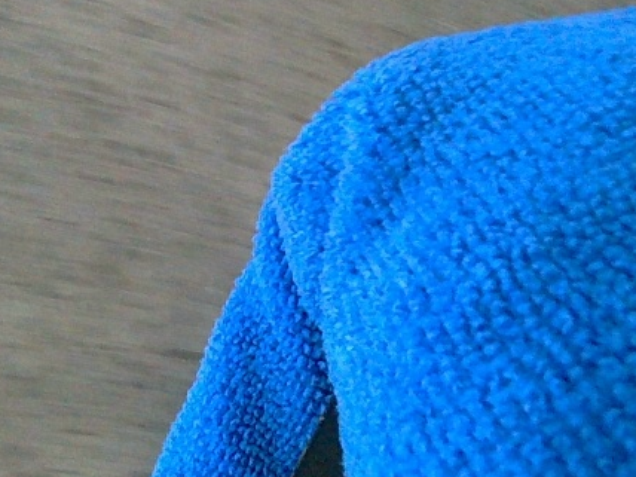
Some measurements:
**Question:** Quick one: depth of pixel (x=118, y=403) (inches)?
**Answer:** 4.2 in

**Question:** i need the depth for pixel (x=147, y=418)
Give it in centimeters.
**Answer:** 10.8 cm

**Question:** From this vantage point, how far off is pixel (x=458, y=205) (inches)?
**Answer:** 2.5 in

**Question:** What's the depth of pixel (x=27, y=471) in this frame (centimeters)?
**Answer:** 10.5 cm

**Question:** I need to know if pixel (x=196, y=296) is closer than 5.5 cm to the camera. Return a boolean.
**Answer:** false

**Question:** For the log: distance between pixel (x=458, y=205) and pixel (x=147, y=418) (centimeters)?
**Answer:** 7.4 cm

